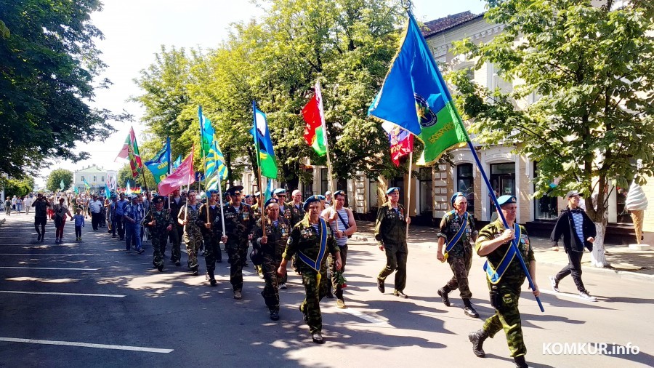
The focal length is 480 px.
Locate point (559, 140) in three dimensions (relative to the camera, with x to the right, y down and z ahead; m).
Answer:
(5.81, -1.08, 11.95)

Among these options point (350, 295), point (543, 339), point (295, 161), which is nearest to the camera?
point (543, 339)

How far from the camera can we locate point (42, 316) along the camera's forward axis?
7574 millimetres

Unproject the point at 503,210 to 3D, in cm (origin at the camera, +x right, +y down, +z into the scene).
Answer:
(183, 27, 493)

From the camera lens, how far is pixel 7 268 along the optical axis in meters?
12.9

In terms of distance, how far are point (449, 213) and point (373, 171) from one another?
15227 mm

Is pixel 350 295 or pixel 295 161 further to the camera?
pixel 295 161

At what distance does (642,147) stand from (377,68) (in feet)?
37.7

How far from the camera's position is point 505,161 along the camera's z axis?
2077cm

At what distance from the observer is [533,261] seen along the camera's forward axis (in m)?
5.05

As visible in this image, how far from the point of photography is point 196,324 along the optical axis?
269 inches

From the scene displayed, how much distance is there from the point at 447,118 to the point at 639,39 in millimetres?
7431

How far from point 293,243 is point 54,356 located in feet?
10.2

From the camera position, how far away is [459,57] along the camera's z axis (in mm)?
23156

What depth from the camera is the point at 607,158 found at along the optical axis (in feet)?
37.4

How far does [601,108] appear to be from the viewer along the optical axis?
37.6ft

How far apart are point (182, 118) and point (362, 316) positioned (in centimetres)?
2536

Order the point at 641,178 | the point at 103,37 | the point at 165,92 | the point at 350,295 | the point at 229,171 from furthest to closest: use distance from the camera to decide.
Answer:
1. the point at 165,92
2. the point at 229,171
3. the point at 103,37
4. the point at 641,178
5. the point at 350,295

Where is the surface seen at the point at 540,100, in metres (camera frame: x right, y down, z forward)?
(5.62, -2.21, 12.58)

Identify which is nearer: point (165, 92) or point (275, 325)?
point (275, 325)

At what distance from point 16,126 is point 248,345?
8661mm

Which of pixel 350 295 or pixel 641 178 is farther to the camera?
pixel 641 178

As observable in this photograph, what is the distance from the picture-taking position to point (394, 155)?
10.7m
